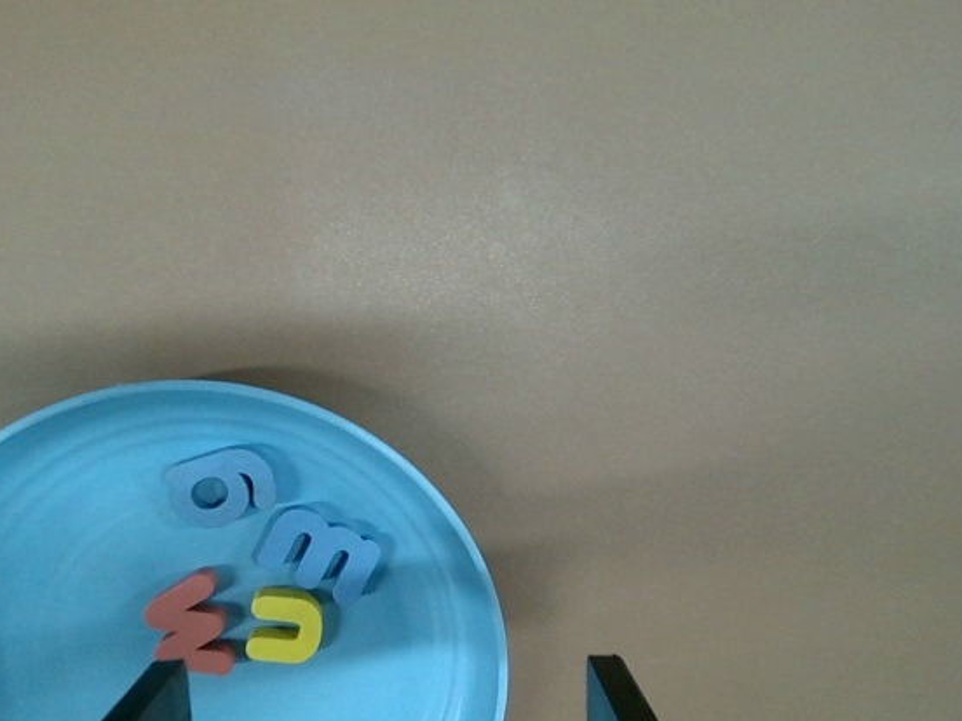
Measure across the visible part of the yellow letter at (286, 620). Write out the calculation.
Real size ≈ 2.5 cm
Endpoints: (283, 662), (289, 589)
Size in pixels = √((289 − 283)² + (662 − 589)²) = 73 px
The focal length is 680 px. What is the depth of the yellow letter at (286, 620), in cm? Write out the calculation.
Distance = focal length × real size ÷ size in pixels = 680 × 2.5 ÷ 73 = 23.3 cm
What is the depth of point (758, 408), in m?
0.24
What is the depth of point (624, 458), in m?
0.24
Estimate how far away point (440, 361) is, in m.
0.23
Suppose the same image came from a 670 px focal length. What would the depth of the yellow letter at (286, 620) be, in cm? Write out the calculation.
Distance = focal length × real size ÷ size in pixels = 670 × 2.5 ÷ 73 = 22.9 cm
